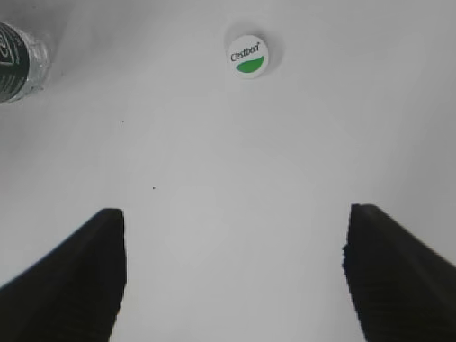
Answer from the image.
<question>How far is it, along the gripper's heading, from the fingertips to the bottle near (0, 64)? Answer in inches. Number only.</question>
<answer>7</answer>
